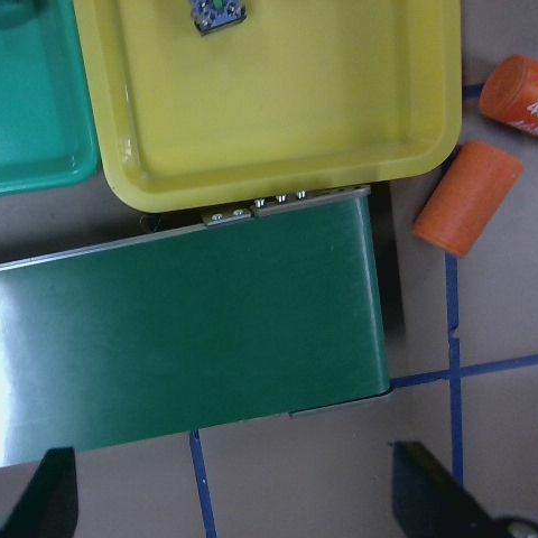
- How far ahead of your fingertips is the plain orange cylinder near x=483, y=173, counting only the way the gripper faces?
- about 247 mm
- Operator question: is the plain orange cylinder near x=483, y=173 to the gripper's left in this view?
- no
- Which way, up or down in its own camera frame, should the end effector shift to point directly at the plain orange cylinder near x=483, y=173?
- up
